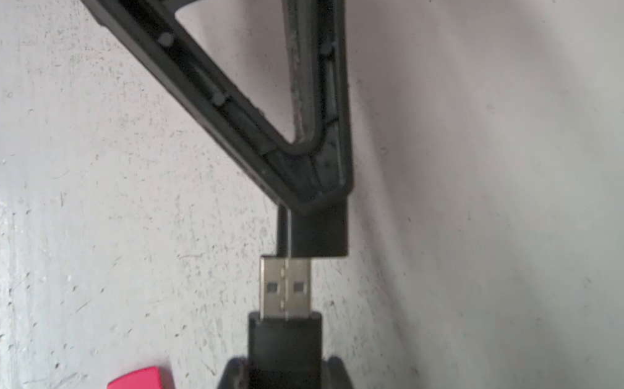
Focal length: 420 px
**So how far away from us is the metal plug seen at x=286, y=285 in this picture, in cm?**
9.6

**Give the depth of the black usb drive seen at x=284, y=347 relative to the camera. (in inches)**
3.8

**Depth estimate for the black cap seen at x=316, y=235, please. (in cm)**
9.7

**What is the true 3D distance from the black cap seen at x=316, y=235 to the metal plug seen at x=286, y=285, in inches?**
0.5

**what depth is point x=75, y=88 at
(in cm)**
18.9

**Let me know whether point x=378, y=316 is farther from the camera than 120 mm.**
Yes.

